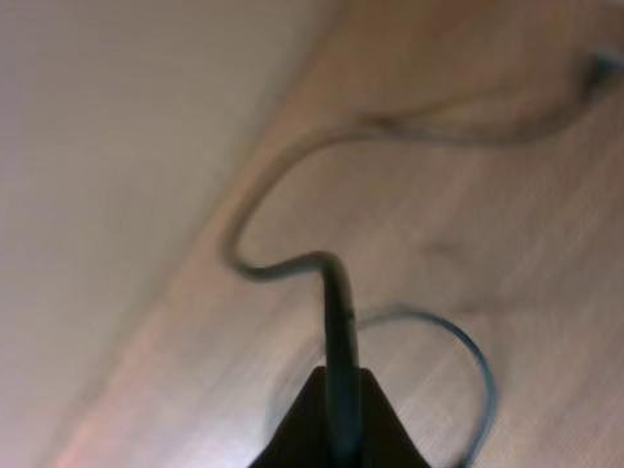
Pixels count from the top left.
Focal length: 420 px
[request] What's the spatial distance between the spot at pixel x=580, y=42 and the spot at pixel x=143, y=147, in centimetres? A rough figure will do.
[reply] 33
[request] What's the spatial distance between the spot at pixel x=125, y=420 and the spot at pixel x=607, y=134, in centimetres? A rough figure will do.
[reply] 47
[request] What's the spatial distance between the spot at pixel x=546, y=408 and the spot at pixel x=143, y=278, in centimetres? A rough figure will do.
[reply] 36
